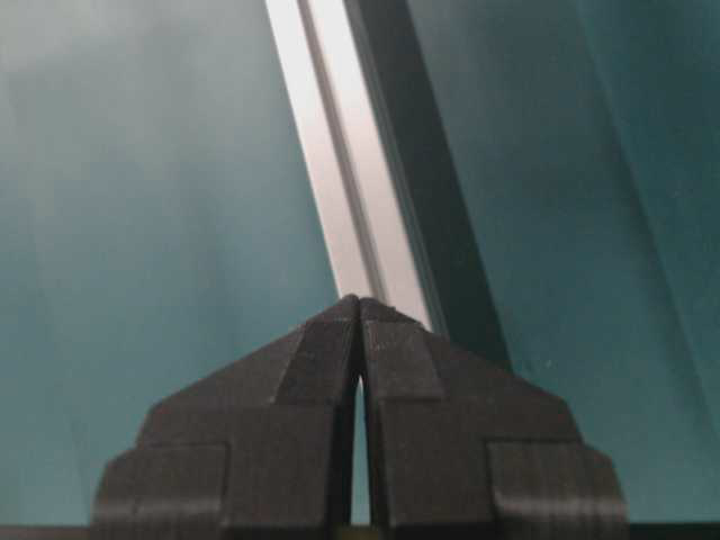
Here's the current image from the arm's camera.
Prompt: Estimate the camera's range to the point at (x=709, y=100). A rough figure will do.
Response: 11 inches

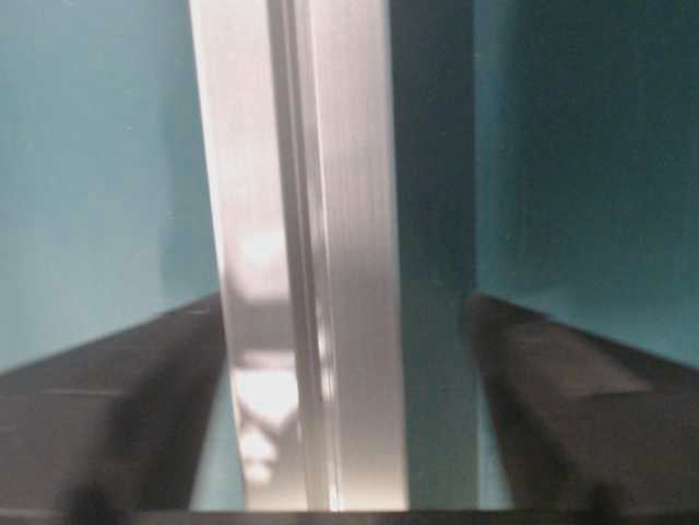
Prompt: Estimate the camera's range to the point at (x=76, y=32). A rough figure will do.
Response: 6 inches

